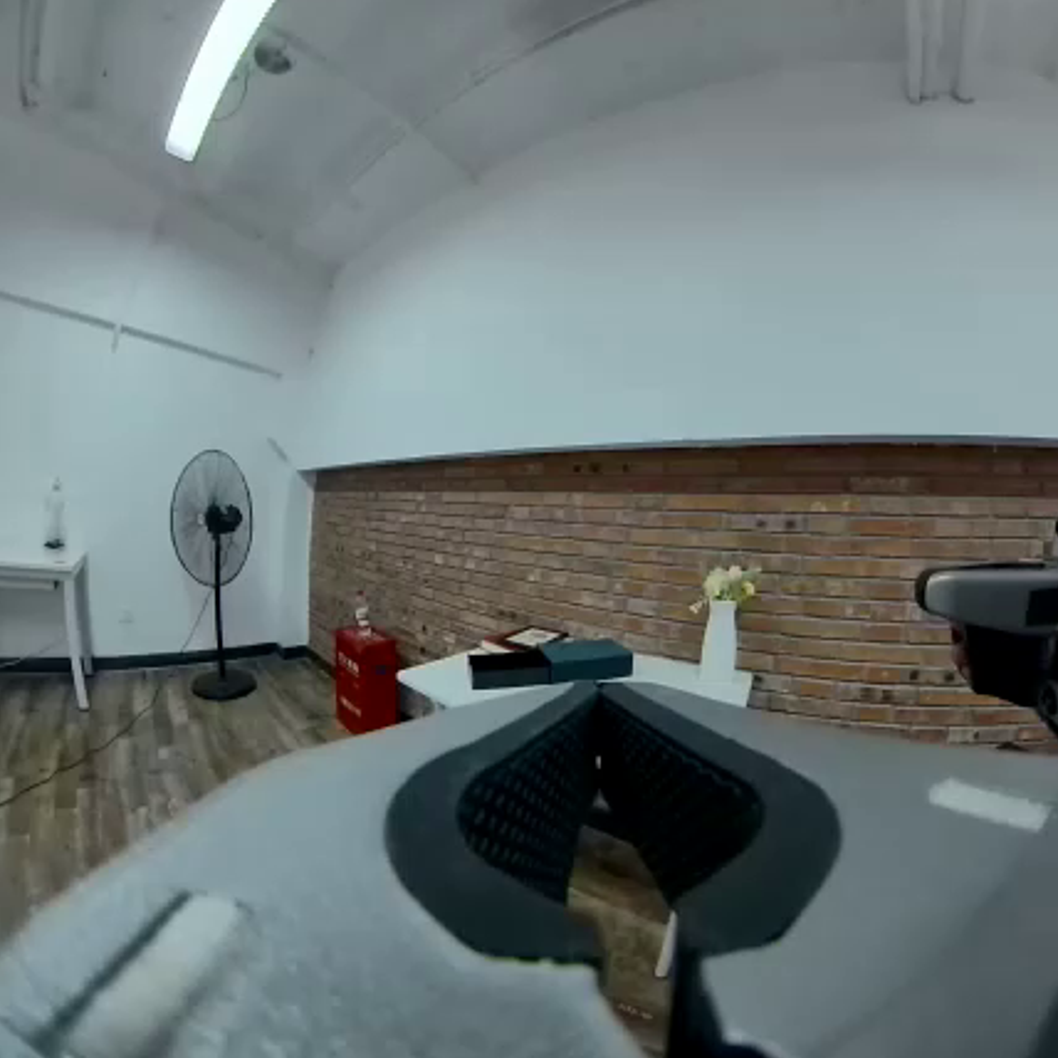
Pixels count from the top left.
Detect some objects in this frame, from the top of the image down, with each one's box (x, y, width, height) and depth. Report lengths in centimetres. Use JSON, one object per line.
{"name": "white vase", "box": [700, 601, 37, 81], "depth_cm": 96.1}
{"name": "red drawer cabinet", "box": [334, 628, 64, 106], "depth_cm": 158.4}
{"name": "dark teal box", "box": [544, 640, 89, 42], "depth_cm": 92.9}
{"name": "small white table", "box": [398, 653, 356, 56], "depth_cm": 85.7}

